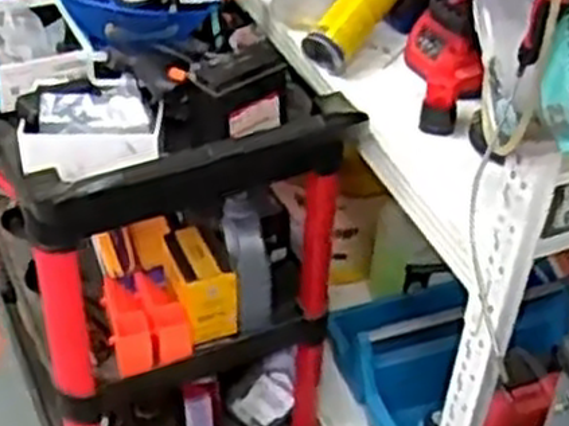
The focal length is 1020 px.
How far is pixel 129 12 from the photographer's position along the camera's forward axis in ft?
4.726

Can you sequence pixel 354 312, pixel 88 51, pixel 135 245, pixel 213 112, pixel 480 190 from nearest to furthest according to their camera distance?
pixel 480 190, pixel 213 112, pixel 88 51, pixel 135 245, pixel 354 312

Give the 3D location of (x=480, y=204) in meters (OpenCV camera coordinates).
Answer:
(0.205, -0.009, 1.080)

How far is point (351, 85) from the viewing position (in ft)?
4.411

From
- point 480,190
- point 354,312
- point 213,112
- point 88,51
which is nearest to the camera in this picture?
point 480,190

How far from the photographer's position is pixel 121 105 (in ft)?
4.118

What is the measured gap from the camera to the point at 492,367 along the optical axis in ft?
3.828

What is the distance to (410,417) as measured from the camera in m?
1.664

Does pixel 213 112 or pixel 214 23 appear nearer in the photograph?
pixel 213 112

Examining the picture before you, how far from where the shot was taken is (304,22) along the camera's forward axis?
1.456 m

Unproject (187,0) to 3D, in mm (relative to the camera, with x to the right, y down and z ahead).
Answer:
(-140, -308, 1467)

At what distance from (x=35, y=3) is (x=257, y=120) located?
45.6 cm

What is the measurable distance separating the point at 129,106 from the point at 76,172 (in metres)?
0.107

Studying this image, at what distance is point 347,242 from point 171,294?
1.681ft

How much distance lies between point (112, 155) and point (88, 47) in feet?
0.864

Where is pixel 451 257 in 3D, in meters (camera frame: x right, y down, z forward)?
(0.197, 0.052, 1.222)

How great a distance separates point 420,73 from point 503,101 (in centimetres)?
43.1

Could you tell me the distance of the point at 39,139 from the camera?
122.8cm

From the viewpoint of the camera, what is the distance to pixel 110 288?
1.553m

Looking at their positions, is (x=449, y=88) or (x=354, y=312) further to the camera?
(x=354, y=312)

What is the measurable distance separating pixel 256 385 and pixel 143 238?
13.97 inches

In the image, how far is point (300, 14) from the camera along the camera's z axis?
1.456 meters

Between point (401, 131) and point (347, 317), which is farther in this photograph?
point (347, 317)
